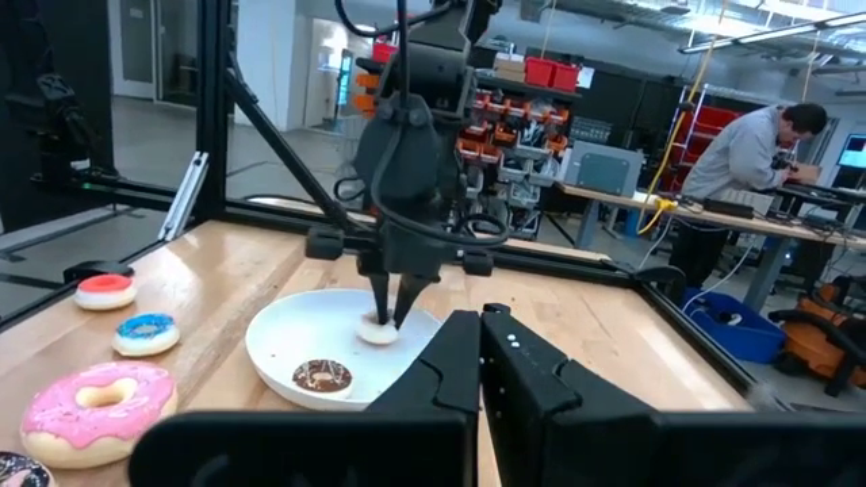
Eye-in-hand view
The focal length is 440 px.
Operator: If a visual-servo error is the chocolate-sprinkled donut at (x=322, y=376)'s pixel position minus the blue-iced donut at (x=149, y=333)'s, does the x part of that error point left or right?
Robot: Right.
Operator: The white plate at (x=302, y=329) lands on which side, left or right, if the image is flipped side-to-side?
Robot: Right.
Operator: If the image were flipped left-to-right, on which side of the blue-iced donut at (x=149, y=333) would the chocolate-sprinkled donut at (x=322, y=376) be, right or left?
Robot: Left.
